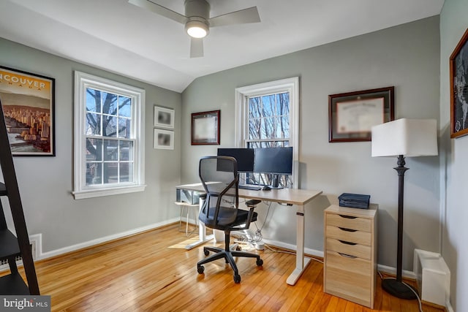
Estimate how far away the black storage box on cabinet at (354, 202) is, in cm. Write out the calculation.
Edge pixels: (338, 199), (369, 202)
True size ≈ 29.3 cm
Apparent size = sqrt((369 - 338)^2 + (202 - 199)^2) = 31 px
Focal length ≈ 230 px
Depth = focal length * true size / apparent size = 230 * 29.3 / 31 = 217.4 cm
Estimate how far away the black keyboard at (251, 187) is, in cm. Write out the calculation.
Edge pixels: (238, 185), (261, 188)
True size ≈ 29.2 cm
Apparent size = sqrt((261 - 238)^2 + (188 - 185)^2) = 23 px
Depth = focal length * true size / apparent size = 230 * 29.2 / 23 = 292.0 cm
